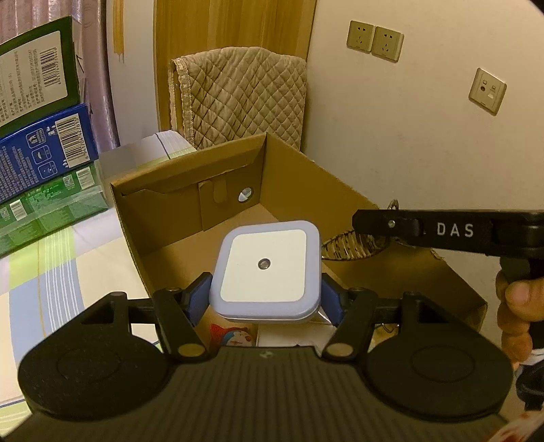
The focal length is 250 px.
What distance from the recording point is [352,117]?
27.94 inches

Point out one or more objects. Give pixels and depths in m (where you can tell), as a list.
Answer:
- checked cloth (51, 272)
- white square night light (269, 269): 0.131 m
- open cardboard box (190, 177): 0.286 m
- clip (343, 243): 0.209 m

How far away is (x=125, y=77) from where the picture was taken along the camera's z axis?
69.7cm

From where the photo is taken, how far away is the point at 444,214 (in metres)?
0.10

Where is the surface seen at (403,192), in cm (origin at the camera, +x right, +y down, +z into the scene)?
(40.9, -7.0, 67.6)

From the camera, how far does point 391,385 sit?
0.142 ft

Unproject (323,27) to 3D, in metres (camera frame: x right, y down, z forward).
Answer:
(0.179, -0.591, 0.621)

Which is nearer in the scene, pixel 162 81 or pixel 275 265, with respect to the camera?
pixel 275 265

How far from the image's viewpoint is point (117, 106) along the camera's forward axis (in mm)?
959

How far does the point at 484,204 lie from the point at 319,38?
0.69m

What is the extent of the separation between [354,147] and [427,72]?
342mm

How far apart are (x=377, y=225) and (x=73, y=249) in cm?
40.0

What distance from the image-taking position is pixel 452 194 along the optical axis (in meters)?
0.55

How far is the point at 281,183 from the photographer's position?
0.35m

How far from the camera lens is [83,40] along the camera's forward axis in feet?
2.49

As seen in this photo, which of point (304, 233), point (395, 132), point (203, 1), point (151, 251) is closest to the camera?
point (304, 233)

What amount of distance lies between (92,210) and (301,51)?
0.74 m

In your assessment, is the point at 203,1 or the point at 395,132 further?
the point at 395,132
